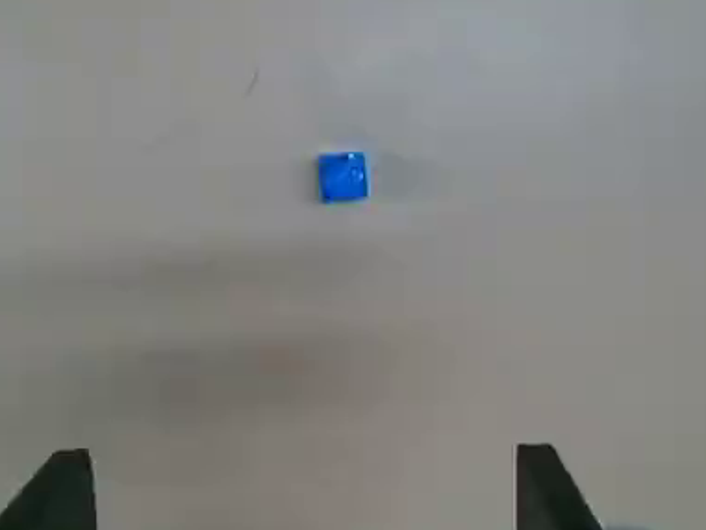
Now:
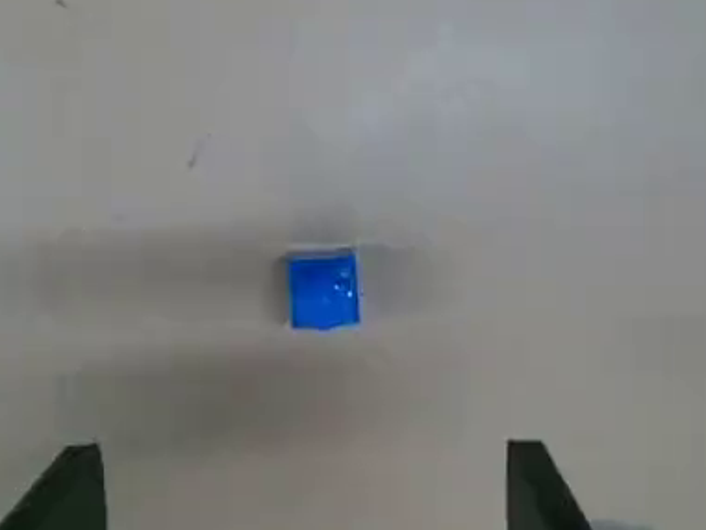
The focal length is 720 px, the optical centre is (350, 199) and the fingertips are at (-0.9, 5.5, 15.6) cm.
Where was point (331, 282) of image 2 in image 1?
[349, 168]
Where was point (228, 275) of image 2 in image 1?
[274, 171]
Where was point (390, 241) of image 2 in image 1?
[391, 147]
